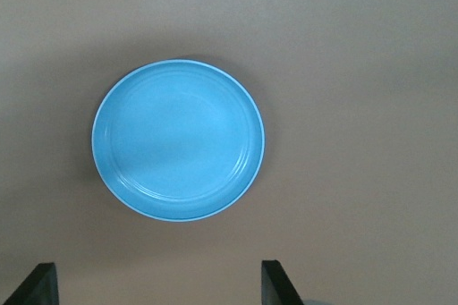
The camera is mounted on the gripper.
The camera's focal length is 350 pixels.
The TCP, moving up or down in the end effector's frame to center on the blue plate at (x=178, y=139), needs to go 31 millimeters up.
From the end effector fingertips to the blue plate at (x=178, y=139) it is 257 millimeters.
